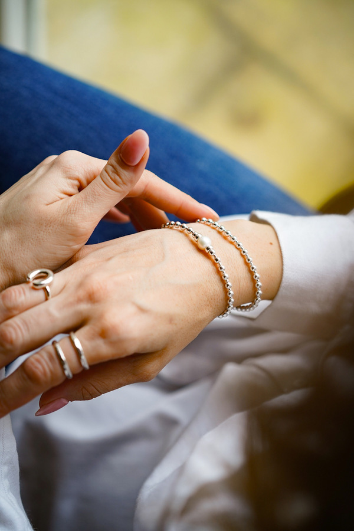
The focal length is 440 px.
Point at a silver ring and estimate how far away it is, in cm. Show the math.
Pixel: (62, 360)
Opposite edges: (54, 341), (70, 379)
Size in the image = √((70 − 54)² + (379 − 341)²) = 41 px
Real size ≈ 2.0 cm
Depth = focal length × real size / size in the image = 440 × 2.0 / 41 = 21.5 cm
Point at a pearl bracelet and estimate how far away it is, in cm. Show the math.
Pixel: (212, 253)
Opposite edges: (179, 221), (234, 301)
Size in the image = √((234 − 179)² + (301 − 221)²) = 97 px
Real size ≈ 5.5 cm
Depth = focal length × real size / size in the image = 440 × 5.5 / 97 = 24.9 cm
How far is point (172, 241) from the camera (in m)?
0.253
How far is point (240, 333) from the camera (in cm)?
32.4
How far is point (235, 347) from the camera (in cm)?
32.1
